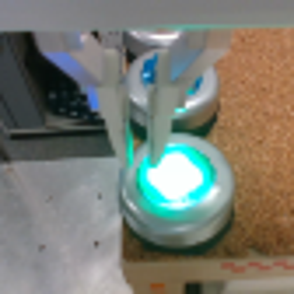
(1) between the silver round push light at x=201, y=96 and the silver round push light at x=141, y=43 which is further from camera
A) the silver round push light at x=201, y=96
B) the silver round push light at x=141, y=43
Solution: B
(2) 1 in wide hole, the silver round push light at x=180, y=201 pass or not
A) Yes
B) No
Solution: B
